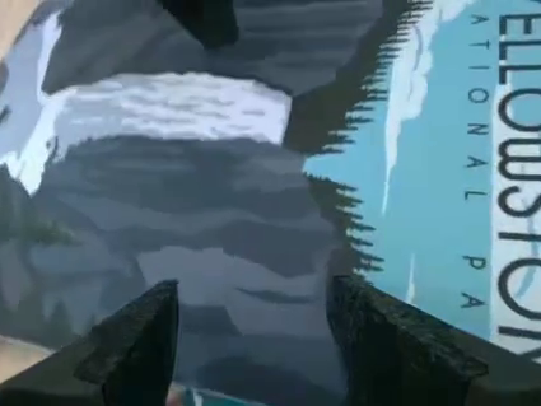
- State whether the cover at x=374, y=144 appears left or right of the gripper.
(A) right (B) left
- (A) right
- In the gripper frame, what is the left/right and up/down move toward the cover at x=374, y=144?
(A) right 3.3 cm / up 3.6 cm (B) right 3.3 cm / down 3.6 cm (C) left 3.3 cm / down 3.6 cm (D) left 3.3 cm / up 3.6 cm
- (A) right 3.3 cm / up 3.6 cm
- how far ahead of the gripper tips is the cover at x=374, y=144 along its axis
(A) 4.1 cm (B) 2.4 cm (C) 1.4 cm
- (B) 2.4 cm
